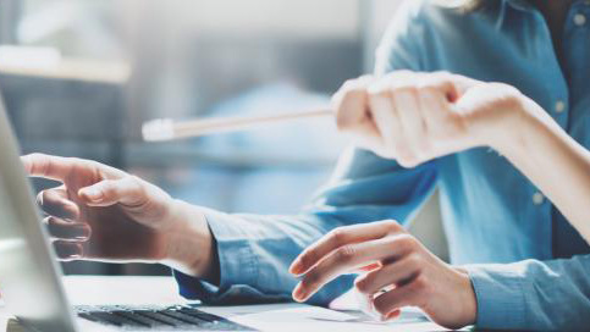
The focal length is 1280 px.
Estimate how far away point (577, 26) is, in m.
1.264
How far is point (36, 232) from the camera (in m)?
0.764
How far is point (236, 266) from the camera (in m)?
1.131
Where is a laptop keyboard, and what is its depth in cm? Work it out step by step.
Pixel: (159, 319)
Opposite edges: (76, 313), (253, 330)
Size in pixels = sqrt((253 - 76)^2 + (330 - 313)^2) = 178 px
Real size ≈ 12.4 cm
Distance = focal length * real size / size in pixels = 1280 * 12.4 / 178 = 89.2 cm
